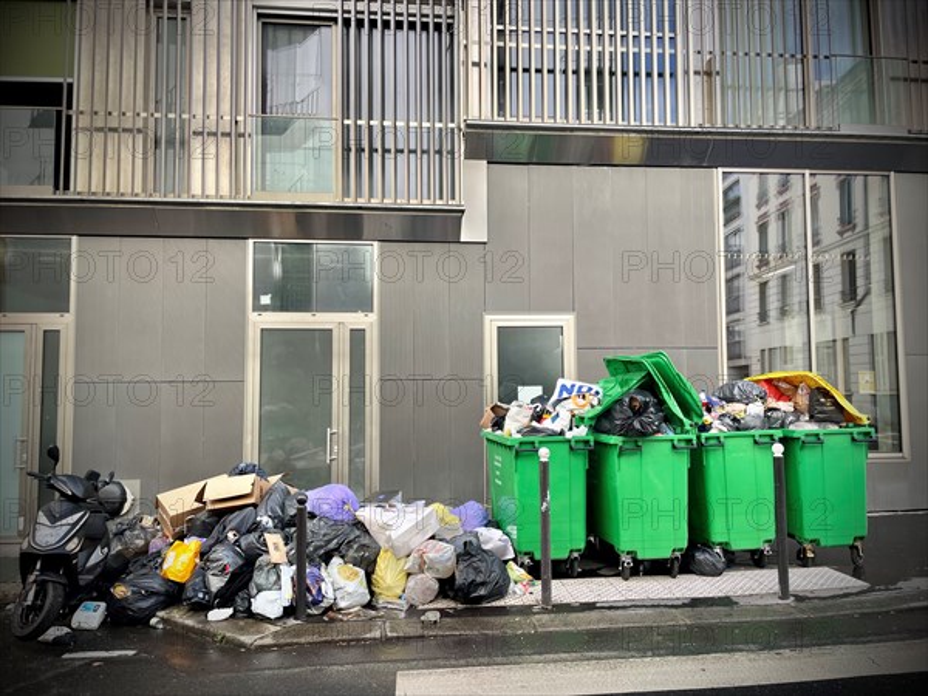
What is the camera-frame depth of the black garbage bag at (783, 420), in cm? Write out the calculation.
Opposite edges: (764, 417), (798, 417)
Physical size parallel to the image plane ≈ 33.1 cm
Size in the image = 798 - 764 = 34 px
Focal length ≈ 650 px
Depth = focal length × physical size / size in the image = 650 × 33.1 / 34 = 632.8 cm
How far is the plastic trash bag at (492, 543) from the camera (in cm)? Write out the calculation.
Opposite edges: (475, 529), (515, 554)
Physical size parallel to the image plane ≈ 42.8 cm
Size in the image = √((515 - 475)² + (554 - 529)²) = 47 px
Depth = focal length × physical size / size in the image = 650 × 42.8 / 47 = 591.9 cm
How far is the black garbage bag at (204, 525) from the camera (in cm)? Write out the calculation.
Opposite edges: (187, 521), (220, 521)
Physical size parallel to the image plane ≈ 30.5 cm
Size in the image = 220 - 187 = 33 px
Depth = focal length × physical size / size in the image = 650 × 30.5 / 33 = 600.8 cm
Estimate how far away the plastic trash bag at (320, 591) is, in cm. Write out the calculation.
Opposite edges: (318, 564), (321, 614)
Physical size parallel to the image plane ≈ 39.8 cm
Size in the image = √((321 - 318)² + (614 - 564)²) = 50 px
Depth = focal length × physical size / size in the image = 650 × 39.8 / 50 = 517.4 cm
